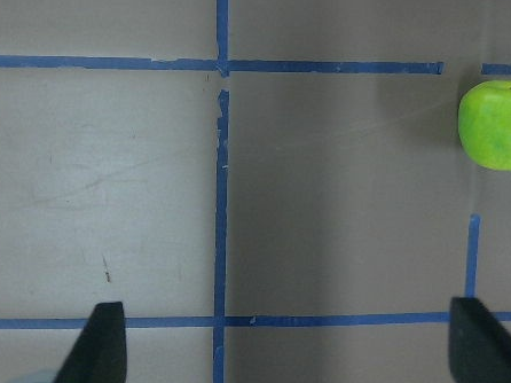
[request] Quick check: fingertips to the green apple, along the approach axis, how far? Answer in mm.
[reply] 263
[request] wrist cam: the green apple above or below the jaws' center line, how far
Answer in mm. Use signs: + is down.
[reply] -28
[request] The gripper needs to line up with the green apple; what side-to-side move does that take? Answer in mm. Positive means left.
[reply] -196
